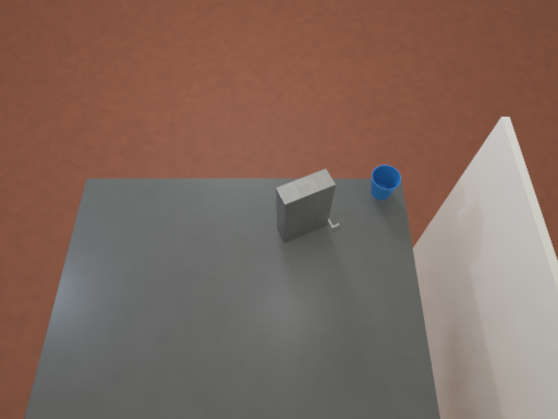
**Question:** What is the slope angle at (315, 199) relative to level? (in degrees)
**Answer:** around 89°

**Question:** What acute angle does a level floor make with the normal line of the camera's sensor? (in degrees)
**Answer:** around 61°

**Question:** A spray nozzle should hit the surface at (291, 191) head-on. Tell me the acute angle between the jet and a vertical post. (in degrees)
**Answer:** around 0°

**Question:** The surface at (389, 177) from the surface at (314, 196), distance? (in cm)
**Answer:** around 34.0 cm

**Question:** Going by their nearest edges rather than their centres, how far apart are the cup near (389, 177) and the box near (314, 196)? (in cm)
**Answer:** around 16.1 cm

